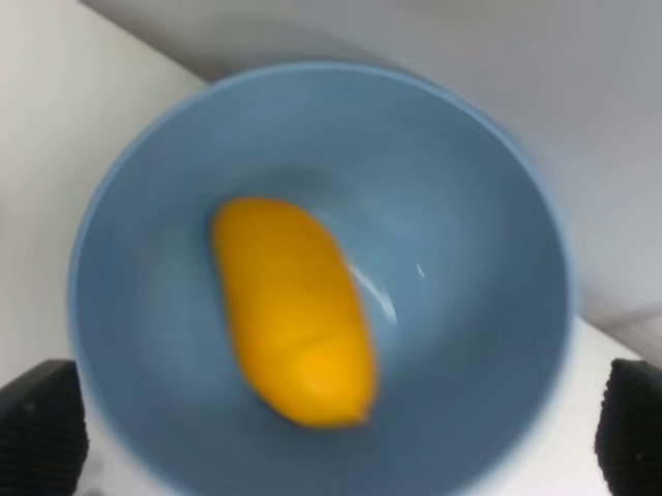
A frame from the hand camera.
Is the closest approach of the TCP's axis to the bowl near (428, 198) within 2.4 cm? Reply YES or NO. NO.
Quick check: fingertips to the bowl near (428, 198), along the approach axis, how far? About 0.187 m along the axis.
